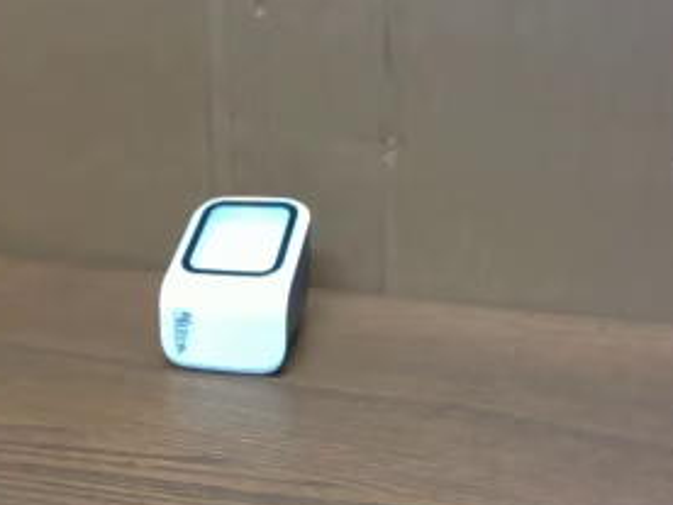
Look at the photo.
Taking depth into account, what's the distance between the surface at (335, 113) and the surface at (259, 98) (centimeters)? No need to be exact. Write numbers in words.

six centimetres

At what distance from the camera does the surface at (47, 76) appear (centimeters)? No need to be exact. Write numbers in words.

seventy-one centimetres

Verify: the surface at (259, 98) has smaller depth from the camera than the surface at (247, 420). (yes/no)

no

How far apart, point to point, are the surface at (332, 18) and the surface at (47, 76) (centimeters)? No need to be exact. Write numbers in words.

twenty-eight centimetres

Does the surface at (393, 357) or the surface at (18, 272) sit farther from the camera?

the surface at (18, 272)

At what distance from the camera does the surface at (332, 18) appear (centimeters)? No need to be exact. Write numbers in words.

sixty-two centimetres

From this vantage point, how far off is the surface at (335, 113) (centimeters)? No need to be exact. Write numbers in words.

sixty-four centimetres

